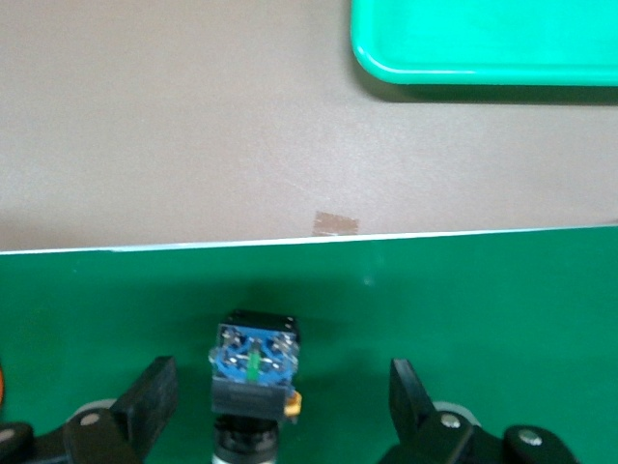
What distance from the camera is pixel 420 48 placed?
0.804 feet

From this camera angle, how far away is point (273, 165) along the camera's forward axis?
250 millimetres

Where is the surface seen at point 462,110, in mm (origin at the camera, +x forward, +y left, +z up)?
(246, -100, 81)

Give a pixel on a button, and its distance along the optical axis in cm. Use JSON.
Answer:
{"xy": [253, 355], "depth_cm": 15.2}

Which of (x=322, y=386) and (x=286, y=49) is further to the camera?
(x=286, y=49)

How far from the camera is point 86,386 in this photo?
0.185 m

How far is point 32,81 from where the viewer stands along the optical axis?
254 millimetres

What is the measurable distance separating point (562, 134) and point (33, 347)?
334mm

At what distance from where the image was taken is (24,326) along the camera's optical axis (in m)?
0.186

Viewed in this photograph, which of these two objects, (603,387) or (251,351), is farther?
(603,387)

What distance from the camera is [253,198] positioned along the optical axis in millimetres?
251

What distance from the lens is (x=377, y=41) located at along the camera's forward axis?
0.764 feet

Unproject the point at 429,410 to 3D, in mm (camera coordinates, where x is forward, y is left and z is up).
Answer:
(114, -36, -54)

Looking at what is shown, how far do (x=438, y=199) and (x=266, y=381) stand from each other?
16.4 cm

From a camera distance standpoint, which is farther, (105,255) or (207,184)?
(207,184)

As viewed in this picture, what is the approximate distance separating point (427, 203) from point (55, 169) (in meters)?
0.254

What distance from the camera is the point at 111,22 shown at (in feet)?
0.827
